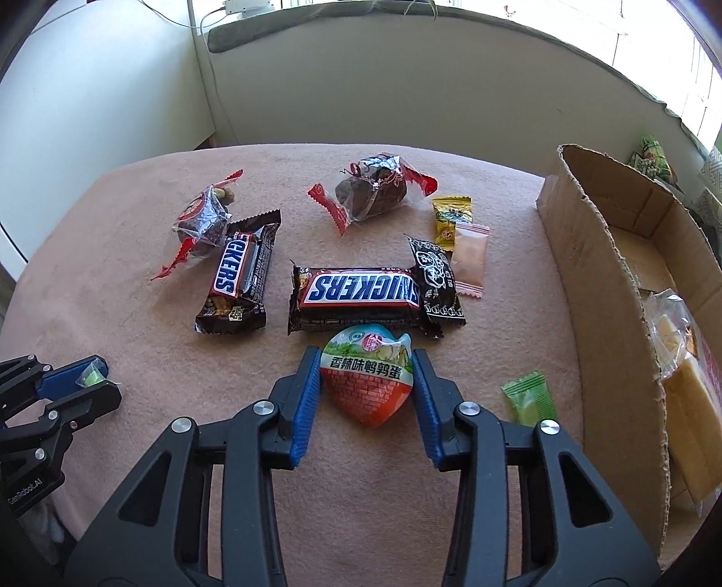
Operator: Estimate the distance between the camera and pixel x=416, y=485. Use cm. Tell me briefly.
Robot: The distance from the camera to pixel x=416, y=485 is 8.9 cm.
Operator: Of pixel x=296, y=184 and pixel x=405, y=193, which has the smaller depth? Use a full sentence.
Robot: Measured from the camera, the closer of pixel x=296, y=184 and pixel x=405, y=193 is pixel x=405, y=193.
Operator: Judging from the image, how far is pixel x=367, y=296 from pixel x=416, y=485, in cm? Tell me briefly.
Robot: The estimated distance from pixel x=416, y=485 to pixel x=367, y=296 is 8.4 cm.
Operator: what is distance of pixel x=567, y=236 to the camera
Use cm. Tell me briefly.
Robot: The distance from the camera to pixel x=567, y=236 is 13.5 cm.
Operator: Quick one: depth of pixel x=192, y=339, in cm? Tell me briefly.
Robot: Pixel x=192, y=339 is at a depth of 13.3 cm.
Operator: From where this photo was taken, how far away is pixel x=367, y=296, in cm? Tell me briefly.
Robot: The scene depth at pixel x=367, y=296 is 12.3 cm.
Operator: Along the viewing direction, how far away is pixel x=335, y=426, in cm? Use a full sentence.
Robot: In this image, the depth of pixel x=335, y=426 is roughly 10.6 cm.
Operator: Please compute the straight-line distance between pixel x=335, y=426 and pixel x=296, y=184. Use cm. Tell me briefly.
Robot: The estimated distance from pixel x=296, y=184 to pixel x=335, y=426 is 18.1 cm.
